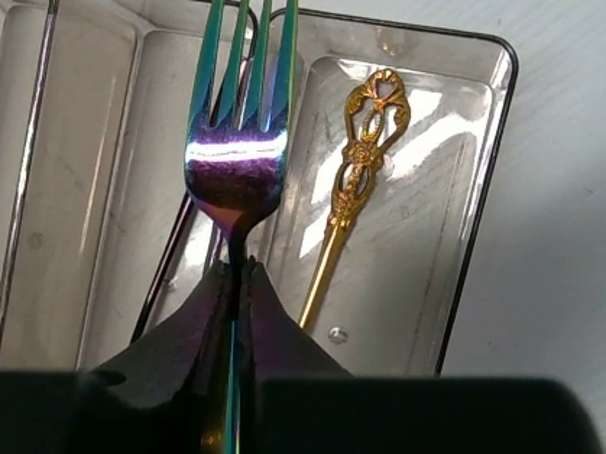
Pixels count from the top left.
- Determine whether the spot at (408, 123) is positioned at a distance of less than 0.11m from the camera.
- No
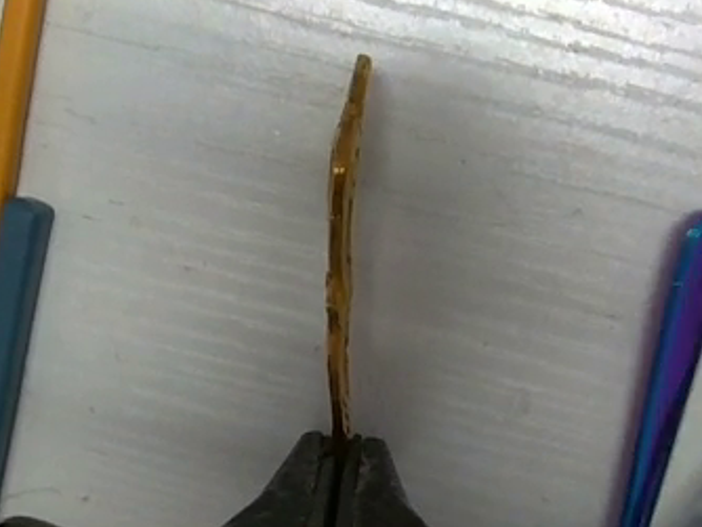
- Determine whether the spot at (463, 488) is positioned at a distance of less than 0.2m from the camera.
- Yes
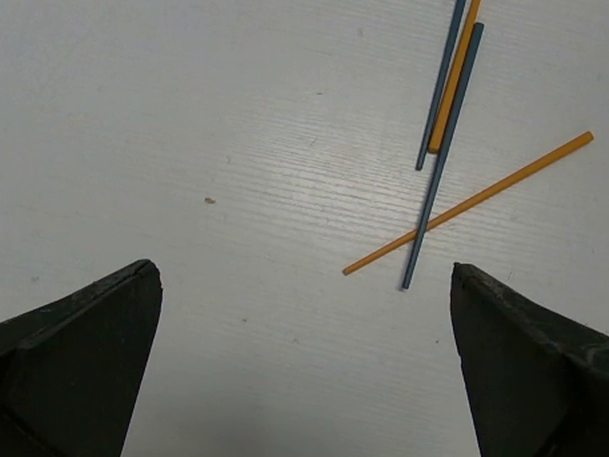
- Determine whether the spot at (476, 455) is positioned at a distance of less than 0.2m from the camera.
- No
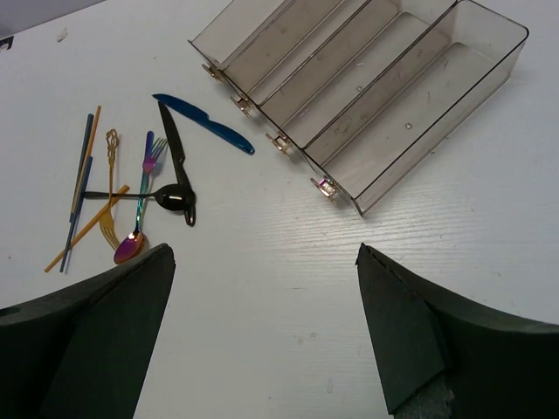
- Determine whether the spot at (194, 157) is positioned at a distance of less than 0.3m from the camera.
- No
